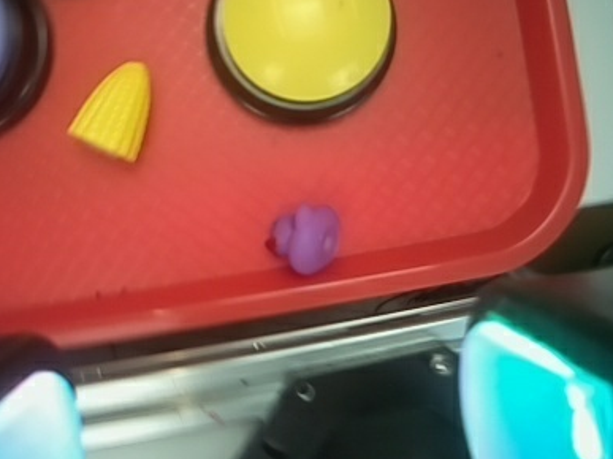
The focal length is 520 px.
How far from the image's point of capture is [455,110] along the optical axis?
0.821 feet

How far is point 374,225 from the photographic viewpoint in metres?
0.252

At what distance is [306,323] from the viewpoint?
0.249 metres

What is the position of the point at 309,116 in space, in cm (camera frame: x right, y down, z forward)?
(0.2, -5.0, 23.0)

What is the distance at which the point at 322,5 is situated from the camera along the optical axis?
8.07 inches

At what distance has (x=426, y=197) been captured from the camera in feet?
0.829

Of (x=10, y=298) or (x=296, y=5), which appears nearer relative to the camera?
(x=296, y=5)

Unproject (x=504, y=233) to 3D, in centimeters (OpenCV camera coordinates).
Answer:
(9.4, 0.2, 25.4)

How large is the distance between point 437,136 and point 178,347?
157 mm

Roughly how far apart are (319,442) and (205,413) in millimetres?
55

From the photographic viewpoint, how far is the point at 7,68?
207 millimetres

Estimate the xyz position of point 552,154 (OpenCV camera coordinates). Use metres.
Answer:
(0.118, -0.036, 0.252)

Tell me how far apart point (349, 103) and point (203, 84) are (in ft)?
0.227

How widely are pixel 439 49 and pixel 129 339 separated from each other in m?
0.199

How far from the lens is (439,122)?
0.820 ft

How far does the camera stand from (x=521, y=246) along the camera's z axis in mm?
248

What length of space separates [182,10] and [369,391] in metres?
0.191

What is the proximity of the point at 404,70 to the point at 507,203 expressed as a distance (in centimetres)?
8.2

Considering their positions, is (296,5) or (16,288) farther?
(16,288)

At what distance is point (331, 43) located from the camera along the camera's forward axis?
0.209 metres

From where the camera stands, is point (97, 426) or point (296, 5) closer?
point (296, 5)
